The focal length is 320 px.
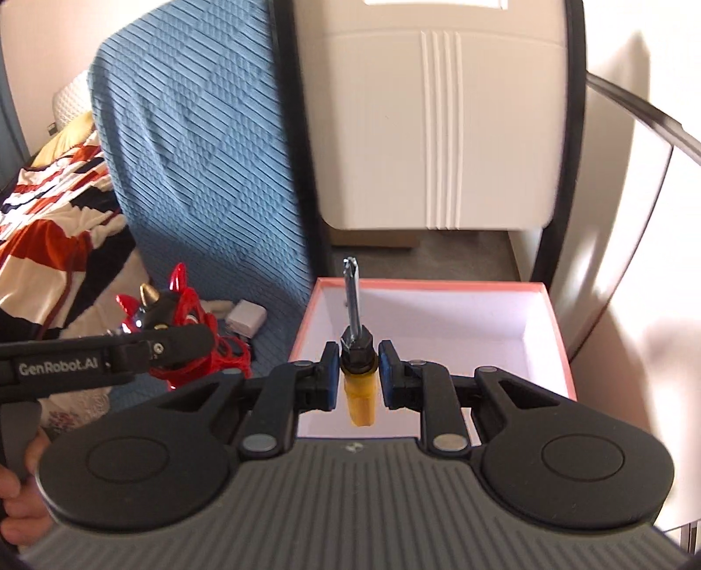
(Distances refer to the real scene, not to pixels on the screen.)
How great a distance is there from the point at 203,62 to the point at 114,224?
378 millimetres

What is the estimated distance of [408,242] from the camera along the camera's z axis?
3.929 feet

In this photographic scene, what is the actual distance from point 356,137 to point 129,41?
1.210ft

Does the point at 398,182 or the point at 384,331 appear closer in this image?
the point at 398,182

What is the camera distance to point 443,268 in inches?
45.62

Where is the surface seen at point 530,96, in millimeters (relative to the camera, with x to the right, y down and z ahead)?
(189, -187, 279)

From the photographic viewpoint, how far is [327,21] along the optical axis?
26.4 centimetres

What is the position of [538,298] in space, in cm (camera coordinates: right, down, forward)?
(24.2, 3.9, 38.2)

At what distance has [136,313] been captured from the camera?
0.517 ft

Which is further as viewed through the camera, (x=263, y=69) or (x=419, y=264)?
(x=419, y=264)

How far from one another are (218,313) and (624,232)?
662 mm

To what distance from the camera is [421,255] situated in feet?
3.983

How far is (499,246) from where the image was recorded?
119.2 centimetres

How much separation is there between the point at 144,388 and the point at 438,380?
0.544 metres

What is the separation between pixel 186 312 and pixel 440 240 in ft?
3.895

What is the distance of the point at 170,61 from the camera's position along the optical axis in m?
0.306

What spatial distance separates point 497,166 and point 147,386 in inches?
24.02

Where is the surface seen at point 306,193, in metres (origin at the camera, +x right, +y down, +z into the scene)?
(-0.058, -0.090, 0.376)

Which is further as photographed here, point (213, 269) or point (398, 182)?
point (213, 269)

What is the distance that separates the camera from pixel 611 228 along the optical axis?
37.0 cm

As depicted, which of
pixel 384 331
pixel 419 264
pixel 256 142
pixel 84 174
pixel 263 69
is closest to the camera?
pixel 263 69

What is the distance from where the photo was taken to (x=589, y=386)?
1.356 feet

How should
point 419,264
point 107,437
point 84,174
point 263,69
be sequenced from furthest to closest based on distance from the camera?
point 419,264 → point 84,174 → point 263,69 → point 107,437
